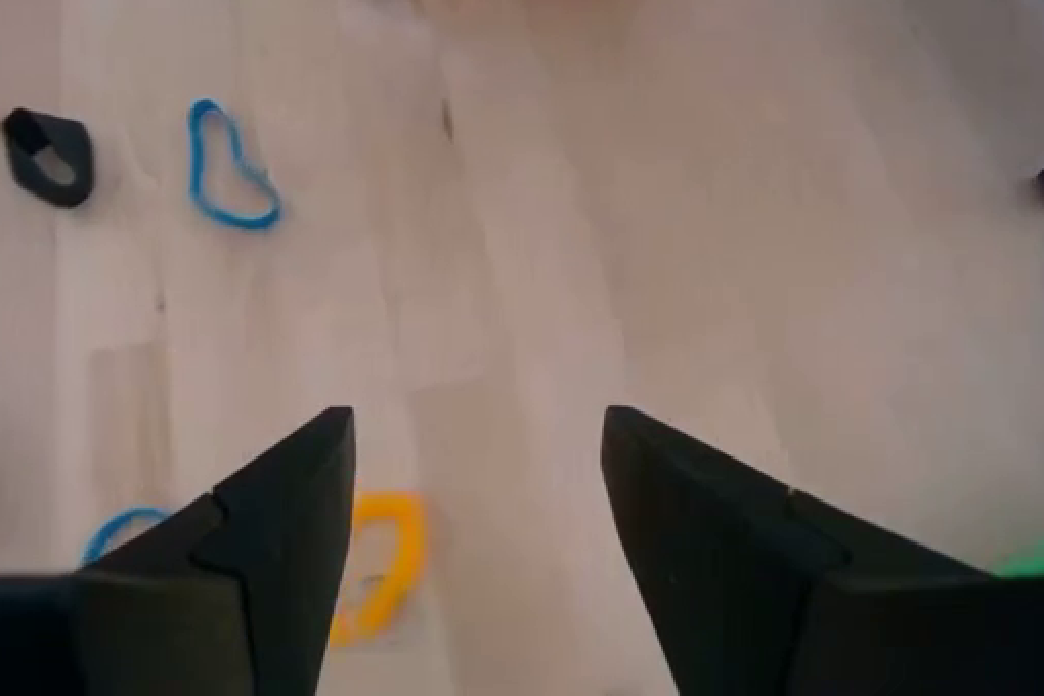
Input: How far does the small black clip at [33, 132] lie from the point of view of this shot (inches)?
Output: Estimated at 11.8 inches.
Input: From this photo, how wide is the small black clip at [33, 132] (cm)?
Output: Around 3.8 centimetres, I'd say.
